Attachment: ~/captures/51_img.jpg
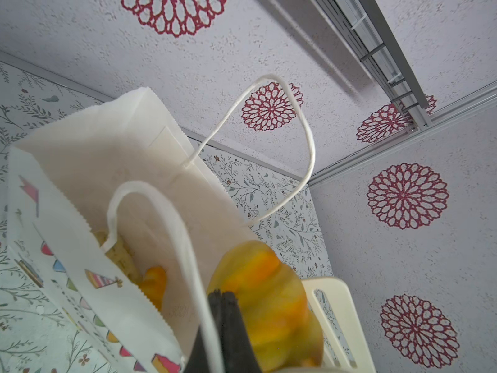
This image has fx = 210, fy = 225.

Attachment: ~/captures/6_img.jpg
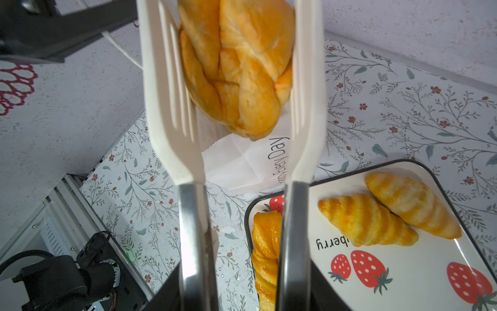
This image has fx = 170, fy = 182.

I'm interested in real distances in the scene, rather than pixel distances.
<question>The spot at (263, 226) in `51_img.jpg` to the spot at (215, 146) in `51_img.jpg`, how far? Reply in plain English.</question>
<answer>approx 10.6 inches</answer>
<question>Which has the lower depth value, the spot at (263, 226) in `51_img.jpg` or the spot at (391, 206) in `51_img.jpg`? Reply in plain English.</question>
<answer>The spot at (263, 226) in `51_img.jpg` is in front.</answer>
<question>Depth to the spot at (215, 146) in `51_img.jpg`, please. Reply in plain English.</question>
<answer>24.7 inches.</answer>
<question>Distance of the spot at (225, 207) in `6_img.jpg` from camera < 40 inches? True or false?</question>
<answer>true</answer>
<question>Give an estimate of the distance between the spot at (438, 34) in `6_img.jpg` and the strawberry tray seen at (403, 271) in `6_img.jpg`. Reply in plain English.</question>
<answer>Somewhere around 17.6 inches.</answer>
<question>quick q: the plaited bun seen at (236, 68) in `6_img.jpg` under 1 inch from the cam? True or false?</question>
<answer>false</answer>
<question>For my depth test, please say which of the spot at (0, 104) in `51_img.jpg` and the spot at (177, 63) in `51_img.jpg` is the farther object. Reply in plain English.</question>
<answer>Farther: the spot at (177, 63) in `51_img.jpg`</answer>
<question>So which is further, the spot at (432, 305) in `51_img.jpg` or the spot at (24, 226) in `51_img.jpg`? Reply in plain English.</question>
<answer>The spot at (432, 305) in `51_img.jpg` is deeper.</answer>
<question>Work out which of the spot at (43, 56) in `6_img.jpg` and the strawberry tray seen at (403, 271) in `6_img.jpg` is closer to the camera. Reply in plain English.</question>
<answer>The spot at (43, 56) in `6_img.jpg` is closer.</answer>
